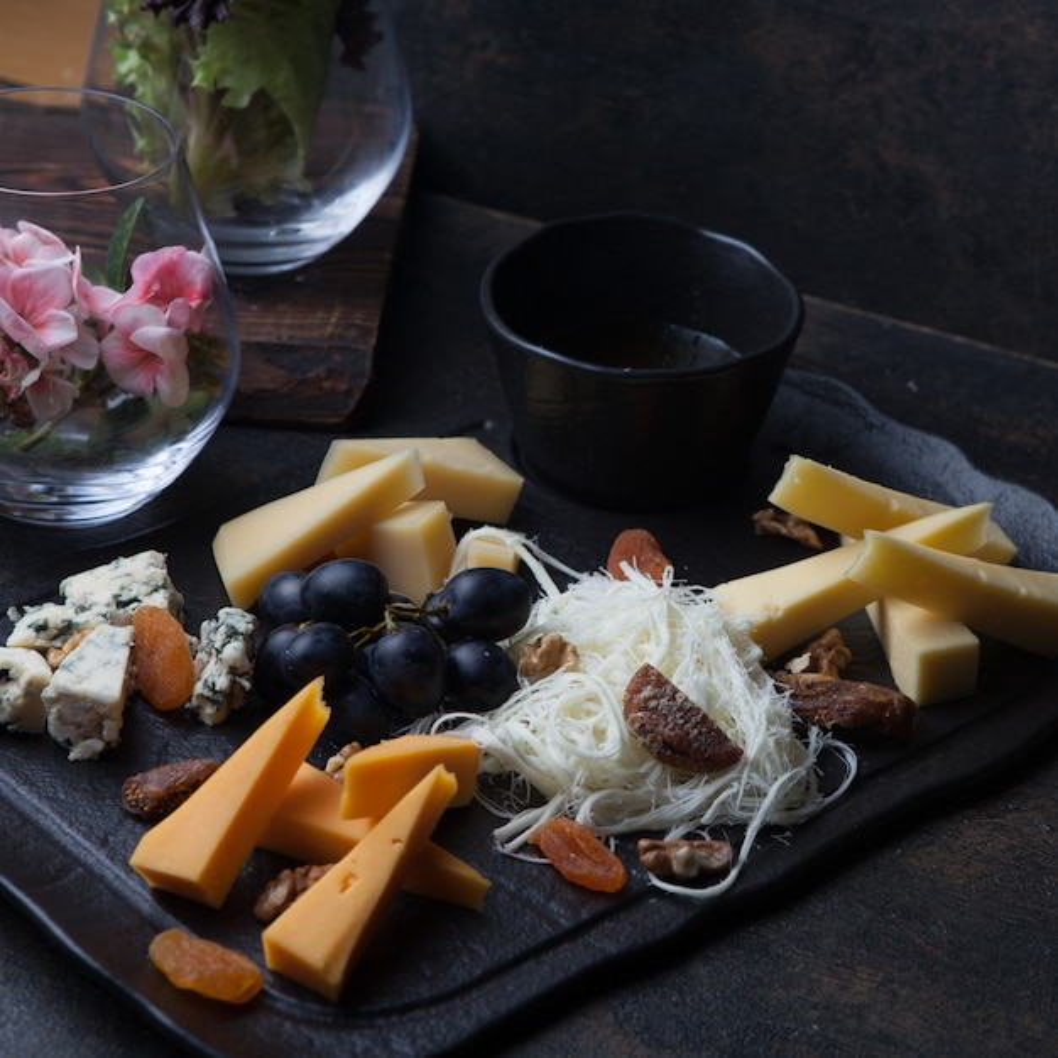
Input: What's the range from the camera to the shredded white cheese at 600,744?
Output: 55.1 centimeters
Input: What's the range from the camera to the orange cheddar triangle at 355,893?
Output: 49.7 centimeters
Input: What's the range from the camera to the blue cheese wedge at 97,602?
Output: 58.2 centimeters
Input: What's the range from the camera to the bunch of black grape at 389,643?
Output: 55.0 centimeters
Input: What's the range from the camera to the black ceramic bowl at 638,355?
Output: 67.6 centimeters
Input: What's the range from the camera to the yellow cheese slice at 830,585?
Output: 58.9 centimeters
